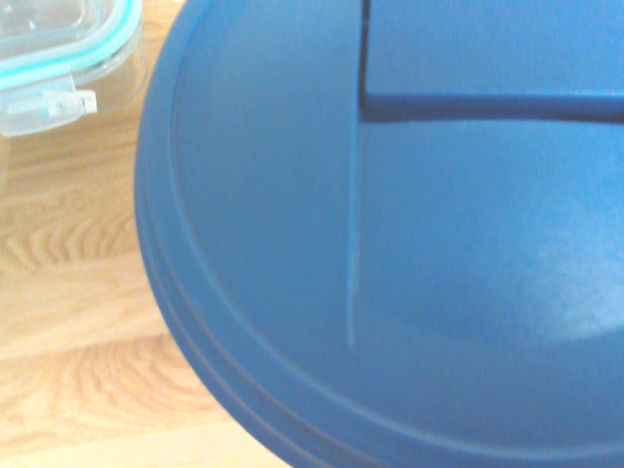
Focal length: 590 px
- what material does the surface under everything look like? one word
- wood
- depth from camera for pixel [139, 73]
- 0.355 m
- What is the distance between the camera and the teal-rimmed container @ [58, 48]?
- 0.302 m
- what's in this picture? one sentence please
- a large round blue lid fills most of the view, with part of a clear container with a teal seal at the top left, on a light wooden surface.
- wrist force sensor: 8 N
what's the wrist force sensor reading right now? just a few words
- 8 N
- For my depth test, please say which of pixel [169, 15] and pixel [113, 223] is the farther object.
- pixel [169, 15]
